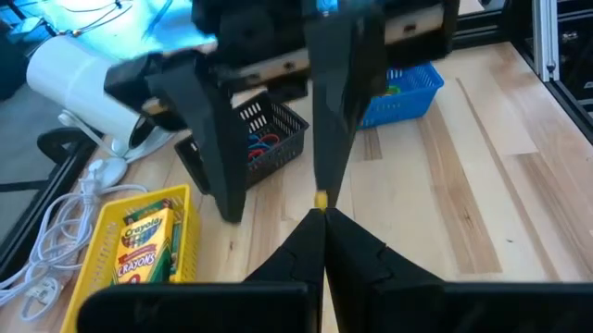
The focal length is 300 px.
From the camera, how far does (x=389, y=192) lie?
14.06 inches

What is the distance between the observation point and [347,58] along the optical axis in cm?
12.2

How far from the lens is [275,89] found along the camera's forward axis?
0.581 ft

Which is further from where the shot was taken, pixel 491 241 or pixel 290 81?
pixel 491 241

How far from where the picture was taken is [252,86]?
6.75 inches

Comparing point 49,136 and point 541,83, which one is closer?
point 541,83

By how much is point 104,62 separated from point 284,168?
294 millimetres

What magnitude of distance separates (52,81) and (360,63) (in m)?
0.448

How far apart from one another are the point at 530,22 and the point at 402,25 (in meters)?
0.451

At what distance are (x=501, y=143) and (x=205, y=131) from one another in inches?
14.54

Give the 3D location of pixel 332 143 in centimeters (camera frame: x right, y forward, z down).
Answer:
(1.3, 12.0, -1.0)

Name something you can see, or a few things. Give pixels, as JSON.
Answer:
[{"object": "black mesh tray", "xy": [264, 139]}]

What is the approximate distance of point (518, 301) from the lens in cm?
3.5

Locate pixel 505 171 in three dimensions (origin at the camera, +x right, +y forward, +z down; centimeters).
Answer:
(23.7, 34.1, 0.3)

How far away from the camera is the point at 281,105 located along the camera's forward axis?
419 mm

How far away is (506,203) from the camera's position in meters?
0.318

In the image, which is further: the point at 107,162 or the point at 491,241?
the point at 107,162

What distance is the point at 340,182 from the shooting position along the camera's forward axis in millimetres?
127
